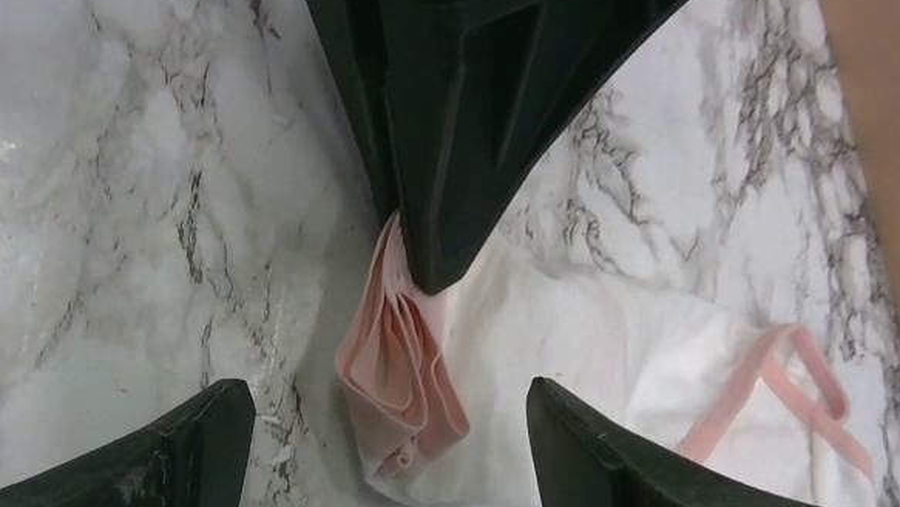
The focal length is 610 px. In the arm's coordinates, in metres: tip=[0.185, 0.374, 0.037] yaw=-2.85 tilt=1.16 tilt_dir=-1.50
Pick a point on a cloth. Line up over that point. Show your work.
Cloth: at (436, 371)
Where the gripper would land: (388, 394)
Gap right in the picture ≈ 0.012 m
Gap up in the picture ≈ 0.006 m
Picture right, in the arm's axes = (cos(yaw), sin(yaw)) = (cos(-2.85), sin(-2.85)) = (-0.958, -0.287)
Picture up, in the arm's axes = (-sin(yaw), cos(yaw)) = (0.287, -0.958)
Move = gap right × picture right + gap up × picture up = 0.012 × (-0.958, -0.287) + 0.006 × (0.287, -0.958) = (-0.010, -0.009) m
New position = tip + move = (0.185, 0.374) + (-0.010, -0.009) = (0.175, 0.365) m
Distance to move = √((-0.010)² + (-0.009)²) = 0.013 m
Lined up to begin with (within 0.02 m)? 0.013 < 0.02, so yes
